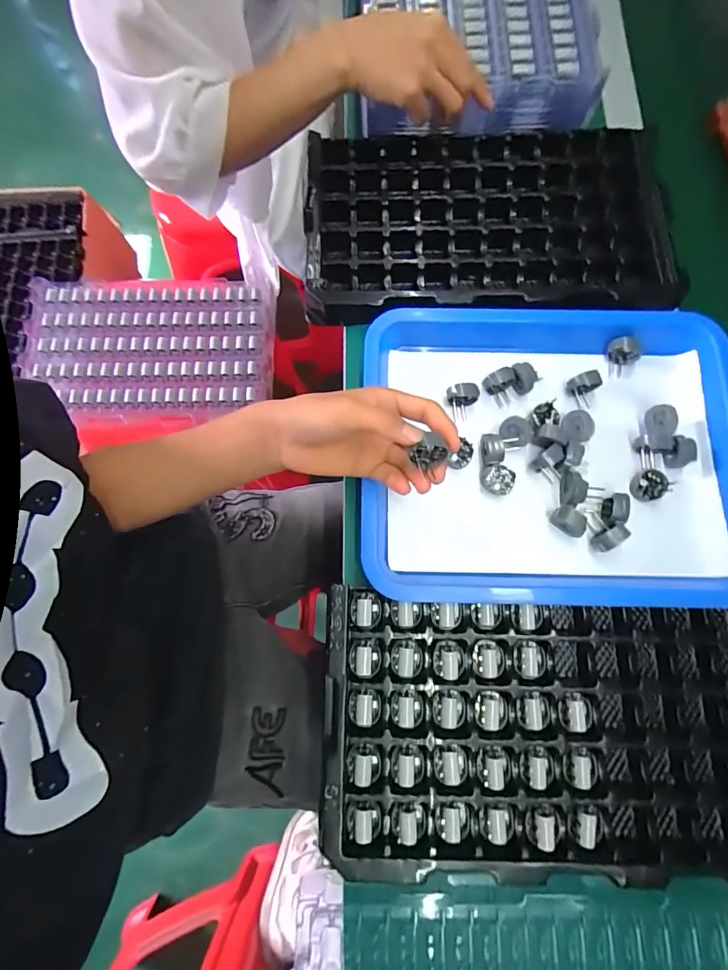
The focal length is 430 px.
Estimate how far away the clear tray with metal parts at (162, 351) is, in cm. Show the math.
Edges: (20, 356), (273, 354)
True size ≈ 38.8 cm
Apparent size = √((273 - 20)² + (356 - 354)²) = 253 px
Distance = focal length · true size / apparent size = 430 · 38.8 / 253 = 65.9 cm
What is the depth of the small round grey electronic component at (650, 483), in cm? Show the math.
Edges: (629, 485), (671, 485)
True size ≈ 3.7 cm
Apparent size = 671 - 629 = 42 px
Distance = focal length · true size / apparent size = 430 · 3.7 / 42 = 37.9 cm
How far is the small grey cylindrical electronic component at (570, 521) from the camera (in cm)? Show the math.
Edges: (552, 511), (585, 532)
True size ≈ 3.4 cm
Apparent size = √((585 - 552)² + (532 - 511)²) = 39 px
Distance = focal length · true size / apparent size = 430 · 3.4 / 39 = 37.5 cm
